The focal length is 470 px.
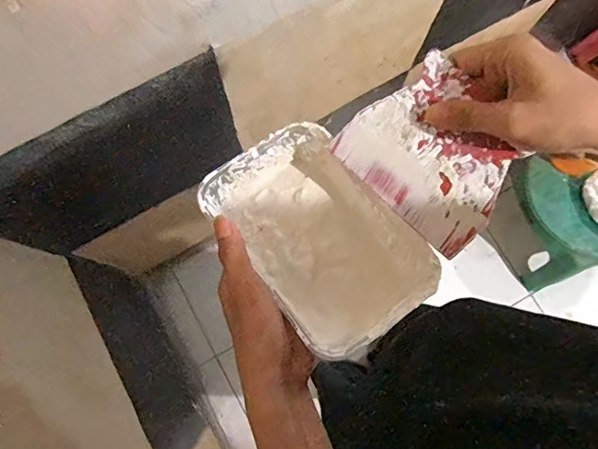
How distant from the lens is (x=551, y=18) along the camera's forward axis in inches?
55.38

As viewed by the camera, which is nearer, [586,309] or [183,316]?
[183,316]

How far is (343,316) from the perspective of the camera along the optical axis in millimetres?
364

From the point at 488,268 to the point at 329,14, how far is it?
40.02 inches

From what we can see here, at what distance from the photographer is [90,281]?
2.936 ft

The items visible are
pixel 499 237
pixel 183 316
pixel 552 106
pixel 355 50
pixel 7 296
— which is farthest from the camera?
pixel 499 237

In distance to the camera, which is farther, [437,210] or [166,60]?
[166,60]

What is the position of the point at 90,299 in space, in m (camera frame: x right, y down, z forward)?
(-0.395, 0.141, 0.872)

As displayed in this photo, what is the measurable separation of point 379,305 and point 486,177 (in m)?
0.123

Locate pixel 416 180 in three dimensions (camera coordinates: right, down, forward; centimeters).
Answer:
(8.9, -3.3, 36.0)

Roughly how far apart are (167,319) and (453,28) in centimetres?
89.9

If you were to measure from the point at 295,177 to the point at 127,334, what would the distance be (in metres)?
0.669

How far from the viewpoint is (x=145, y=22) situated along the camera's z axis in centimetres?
45.6

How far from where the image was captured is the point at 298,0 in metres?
0.558

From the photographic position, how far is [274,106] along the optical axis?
2.527ft

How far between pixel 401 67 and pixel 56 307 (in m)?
0.752

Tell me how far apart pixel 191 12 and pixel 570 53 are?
1400 mm

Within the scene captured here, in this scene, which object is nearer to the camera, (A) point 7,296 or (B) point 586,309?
(A) point 7,296

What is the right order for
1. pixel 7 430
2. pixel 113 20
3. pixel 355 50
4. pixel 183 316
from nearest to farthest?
pixel 113 20 → pixel 7 430 → pixel 355 50 → pixel 183 316

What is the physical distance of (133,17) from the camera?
44.2 cm

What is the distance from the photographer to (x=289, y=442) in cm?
33.7

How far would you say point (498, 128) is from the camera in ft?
1.056

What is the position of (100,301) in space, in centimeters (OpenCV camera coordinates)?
(-38.4, 14.9, 89.4)
